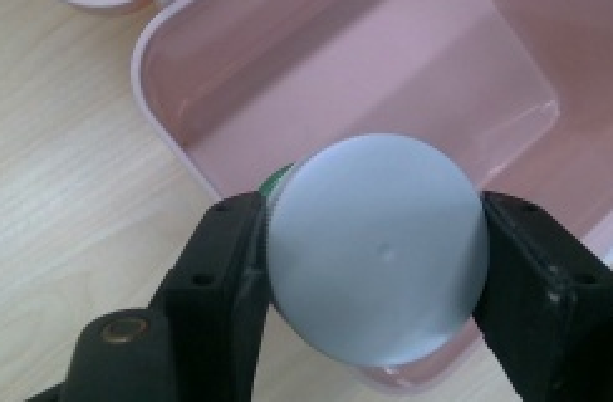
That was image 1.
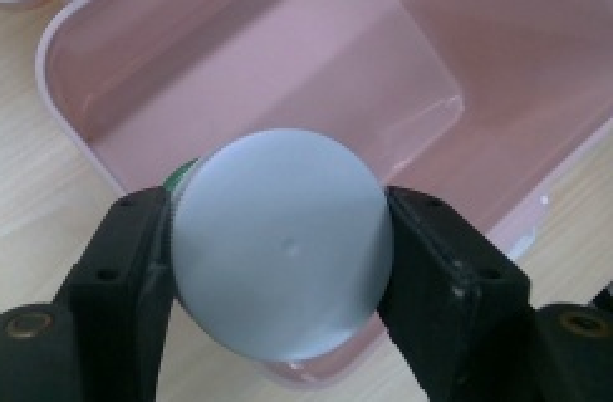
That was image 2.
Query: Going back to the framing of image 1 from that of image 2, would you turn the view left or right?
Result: Left
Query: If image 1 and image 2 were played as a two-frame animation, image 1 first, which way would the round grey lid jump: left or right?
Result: Left
